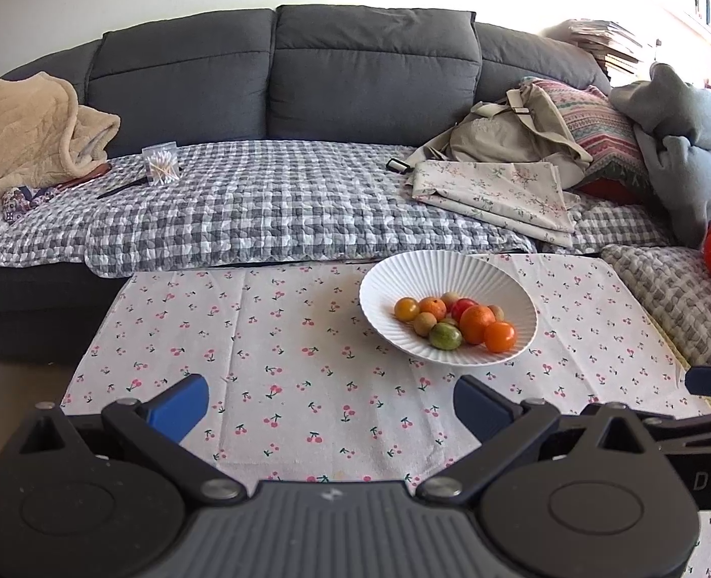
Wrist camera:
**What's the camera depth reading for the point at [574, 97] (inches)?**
About 30.4 inches

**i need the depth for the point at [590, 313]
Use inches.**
About 18.8 inches

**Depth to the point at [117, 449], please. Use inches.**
About 3.0 inches

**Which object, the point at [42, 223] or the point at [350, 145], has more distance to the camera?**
The point at [350, 145]

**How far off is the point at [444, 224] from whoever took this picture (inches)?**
About 23.1 inches

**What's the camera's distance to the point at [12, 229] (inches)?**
About 21.2 inches

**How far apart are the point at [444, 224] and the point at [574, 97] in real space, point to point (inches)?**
About 24.4 inches

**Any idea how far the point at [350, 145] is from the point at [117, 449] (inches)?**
About 37.1 inches

